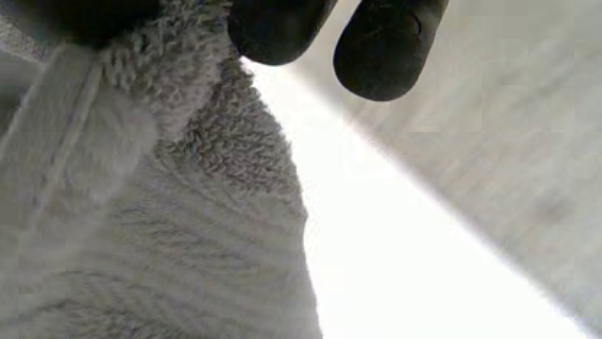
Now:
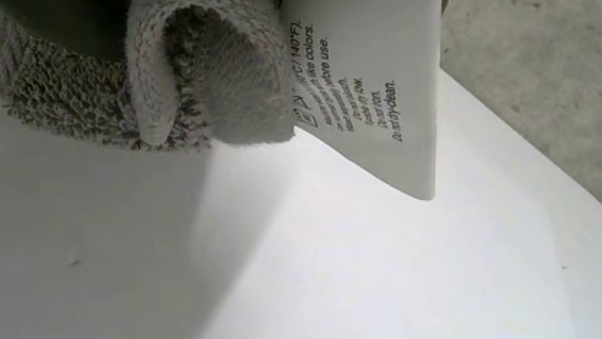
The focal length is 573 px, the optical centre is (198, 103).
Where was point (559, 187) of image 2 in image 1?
out of view
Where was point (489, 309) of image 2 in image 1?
out of view
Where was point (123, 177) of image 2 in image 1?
out of view
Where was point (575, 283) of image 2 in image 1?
out of view
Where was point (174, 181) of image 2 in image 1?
out of view
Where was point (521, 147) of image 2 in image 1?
out of view
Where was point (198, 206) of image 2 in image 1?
out of view
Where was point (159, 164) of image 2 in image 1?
out of view
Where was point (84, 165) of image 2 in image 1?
out of view
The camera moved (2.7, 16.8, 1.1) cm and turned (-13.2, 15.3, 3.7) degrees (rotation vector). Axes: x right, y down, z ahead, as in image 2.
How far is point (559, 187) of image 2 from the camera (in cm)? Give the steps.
In image 1: out of view, so can't triangulate
Depth ~ 54.5 cm
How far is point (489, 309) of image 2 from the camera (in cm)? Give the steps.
In image 1: out of view, so can't triangulate
Depth ~ 28.2 cm
